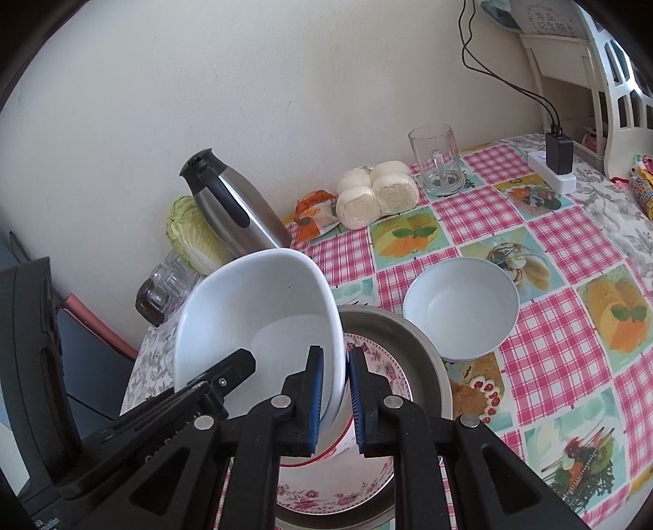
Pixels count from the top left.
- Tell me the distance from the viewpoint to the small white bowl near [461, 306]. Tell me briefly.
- Depth: 23.5cm.
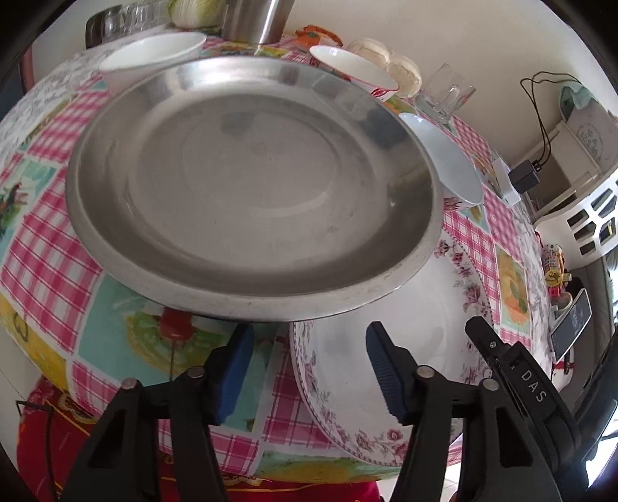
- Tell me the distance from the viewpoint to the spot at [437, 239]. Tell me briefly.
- Depth: 11.0cm.
